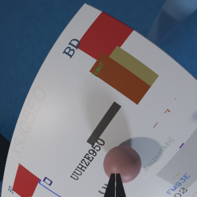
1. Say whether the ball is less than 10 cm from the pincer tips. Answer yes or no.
Yes.
